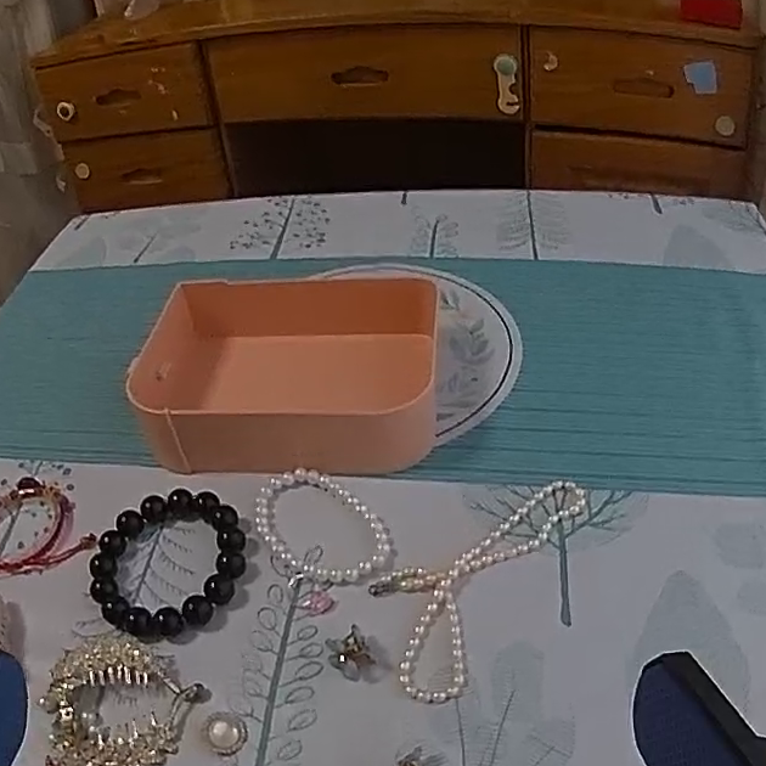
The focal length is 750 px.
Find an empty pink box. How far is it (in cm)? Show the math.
Location: (291, 387)
Edge pixels: (127, 371), (437, 375)
Span in pixels = sqrt((437 - 127)^2 + (375 - 371)^2) = 310 px
Physical span: about 19.2 cm
Depth = focal length * physical span / span in pixels = 750 * 19.2 / 310 = 46.5 cm
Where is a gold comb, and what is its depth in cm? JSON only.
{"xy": [114, 715], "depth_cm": 33.0}
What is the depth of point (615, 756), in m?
0.281
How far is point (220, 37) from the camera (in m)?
1.025
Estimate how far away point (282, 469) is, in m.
0.422
